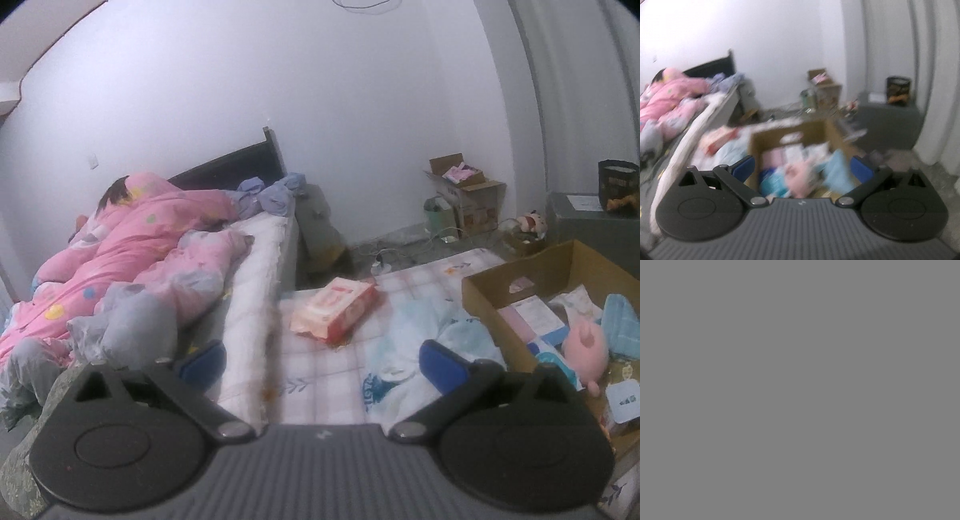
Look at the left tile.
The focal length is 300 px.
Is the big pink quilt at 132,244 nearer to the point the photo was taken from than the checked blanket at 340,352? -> no
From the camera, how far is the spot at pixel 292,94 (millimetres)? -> Looks like 1727 mm.
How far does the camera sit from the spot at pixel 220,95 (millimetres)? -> 1719 mm, roughly.
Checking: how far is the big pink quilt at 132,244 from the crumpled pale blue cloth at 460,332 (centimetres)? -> Roughly 136.9 cm.
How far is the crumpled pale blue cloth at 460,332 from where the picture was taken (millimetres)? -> It's 356 mm away.
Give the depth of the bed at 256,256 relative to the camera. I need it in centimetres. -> Approximately 103.8 cm.
